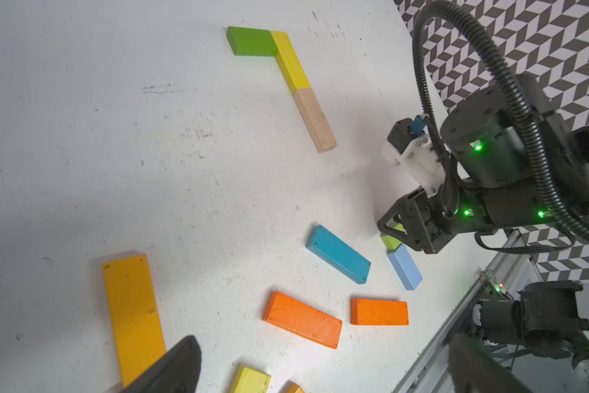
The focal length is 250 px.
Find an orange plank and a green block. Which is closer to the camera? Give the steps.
Orange plank: at (288, 313), depth ≈ 26.4 cm
Green block: at (251, 41), depth ≈ 34.3 cm
Compare the depths: 26.4 < 34.3
Closer: orange plank
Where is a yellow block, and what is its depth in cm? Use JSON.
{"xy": [128, 278], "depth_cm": 20.3}
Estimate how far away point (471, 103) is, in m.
0.209
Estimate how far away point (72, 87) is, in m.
0.232
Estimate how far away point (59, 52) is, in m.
0.235
